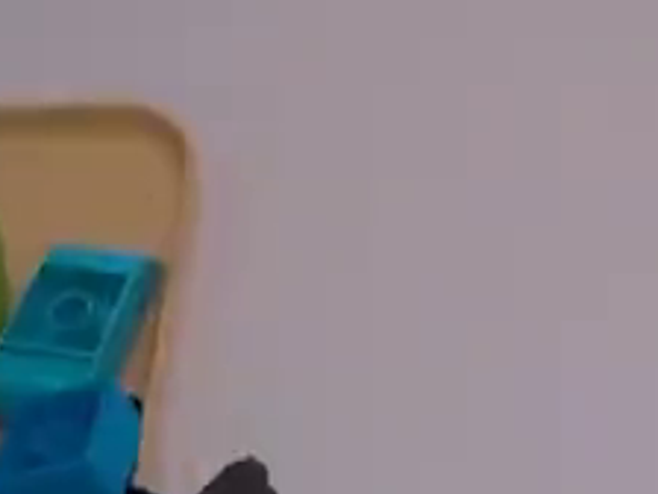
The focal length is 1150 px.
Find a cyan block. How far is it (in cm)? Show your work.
Position in the image: (71, 327)
Edges: (16, 306), (124, 360)
Size in the image = √((124 − 16)² + (360 − 306)²) = 121 px
True size ≈ 3.7 cm
Depth = focal length × true size / size in the image = 1150 × 3.7 / 121 = 35.2 cm
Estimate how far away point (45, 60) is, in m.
0.462
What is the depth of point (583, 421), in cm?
35.0
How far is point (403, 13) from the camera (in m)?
0.484
